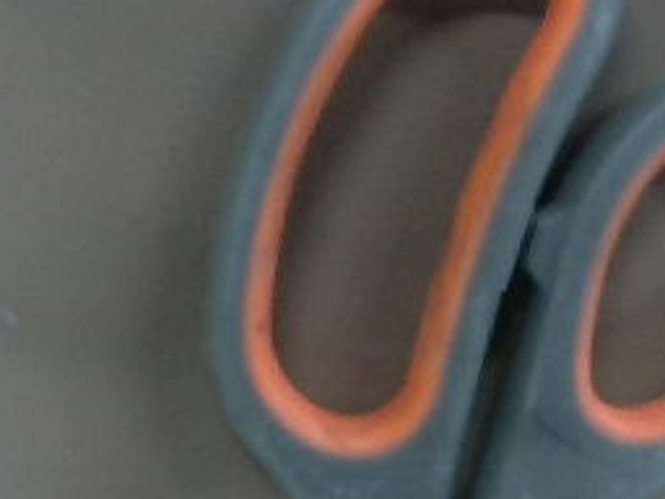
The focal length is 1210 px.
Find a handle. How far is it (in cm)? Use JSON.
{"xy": [364, 476], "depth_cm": 14.0}
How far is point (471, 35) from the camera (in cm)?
14.3
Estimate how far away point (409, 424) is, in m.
0.14
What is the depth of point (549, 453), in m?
0.14
